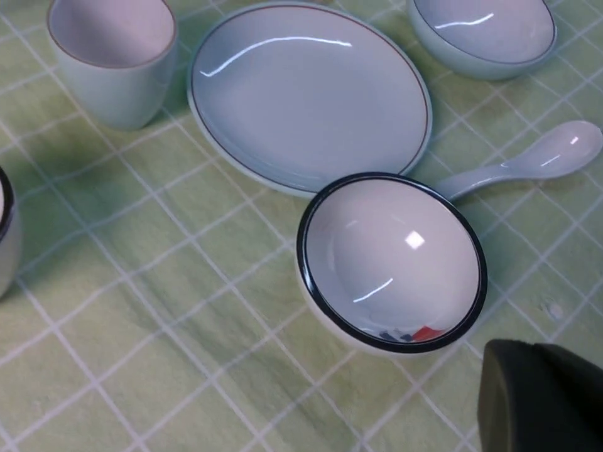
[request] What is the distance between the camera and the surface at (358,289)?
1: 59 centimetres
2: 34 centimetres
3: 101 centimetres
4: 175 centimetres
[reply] 2: 34 centimetres
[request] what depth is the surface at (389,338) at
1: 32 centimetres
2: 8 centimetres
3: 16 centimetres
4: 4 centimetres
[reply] 1: 32 centimetres
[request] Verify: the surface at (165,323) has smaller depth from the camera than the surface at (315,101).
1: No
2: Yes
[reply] 2: Yes
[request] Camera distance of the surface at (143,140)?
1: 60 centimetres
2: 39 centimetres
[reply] 2: 39 centimetres
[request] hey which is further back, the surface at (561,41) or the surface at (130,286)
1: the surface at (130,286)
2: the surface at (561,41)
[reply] 2: the surface at (561,41)
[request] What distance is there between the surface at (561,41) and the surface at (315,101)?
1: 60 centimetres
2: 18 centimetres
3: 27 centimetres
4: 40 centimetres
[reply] 3: 27 centimetres
